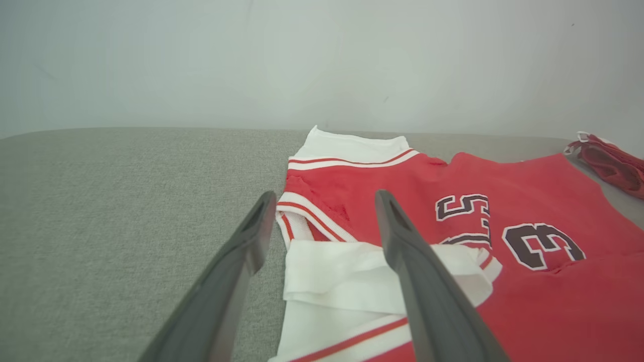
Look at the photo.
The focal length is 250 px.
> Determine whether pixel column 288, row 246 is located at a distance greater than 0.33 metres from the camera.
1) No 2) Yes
1) No
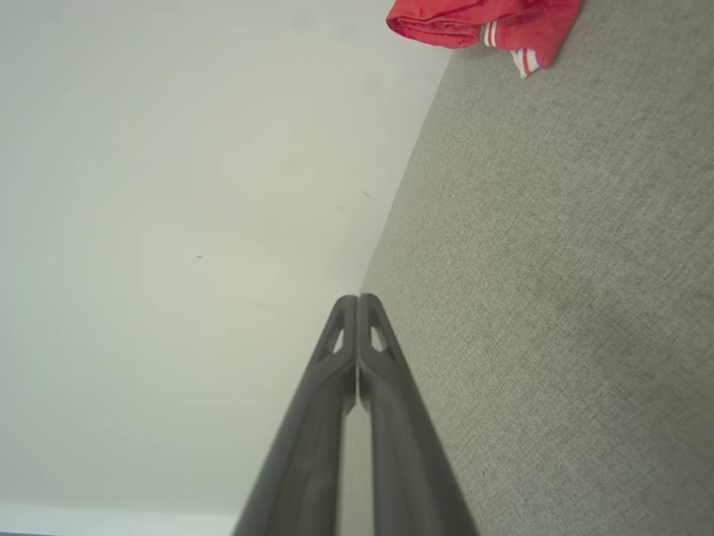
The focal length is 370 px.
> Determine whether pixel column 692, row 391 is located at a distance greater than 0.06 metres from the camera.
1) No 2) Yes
2) Yes
